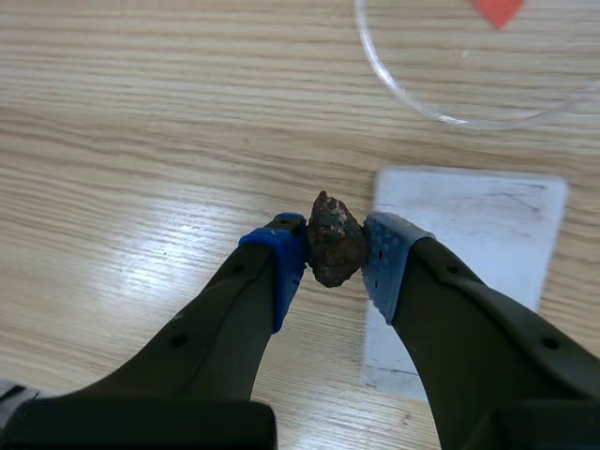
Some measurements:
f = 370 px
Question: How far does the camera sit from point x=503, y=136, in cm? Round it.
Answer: 12 cm.

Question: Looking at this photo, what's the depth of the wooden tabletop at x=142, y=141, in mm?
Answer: 167 mm.

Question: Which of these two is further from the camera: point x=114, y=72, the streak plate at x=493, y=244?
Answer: Point x=114, y=72.

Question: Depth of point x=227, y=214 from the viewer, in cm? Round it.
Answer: 17 cm.

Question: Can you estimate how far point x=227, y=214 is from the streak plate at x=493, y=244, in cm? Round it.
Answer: 11 cm.

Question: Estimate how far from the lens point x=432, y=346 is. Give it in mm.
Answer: 103 mm.

